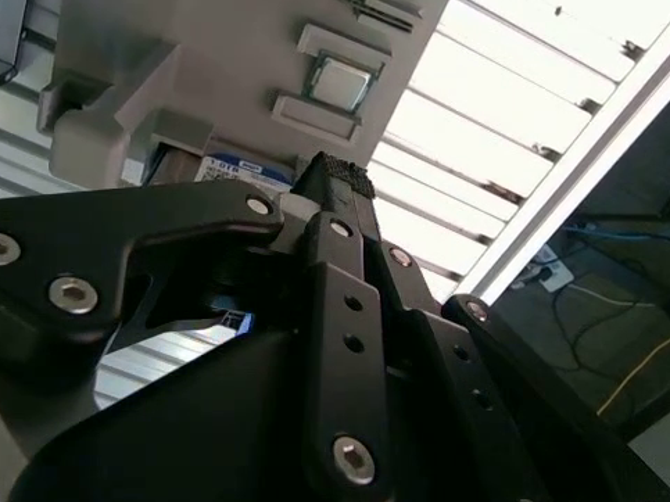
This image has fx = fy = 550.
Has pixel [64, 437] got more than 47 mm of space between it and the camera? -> Yes.
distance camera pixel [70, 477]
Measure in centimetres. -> It's 5.6 cm away.
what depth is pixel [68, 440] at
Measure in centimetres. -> Close to 5.9 cm.
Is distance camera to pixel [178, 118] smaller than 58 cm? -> Yes.
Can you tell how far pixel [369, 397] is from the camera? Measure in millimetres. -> Estimated at 79 mm.
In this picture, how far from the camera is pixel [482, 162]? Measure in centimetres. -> Looks like 39.0 cm.
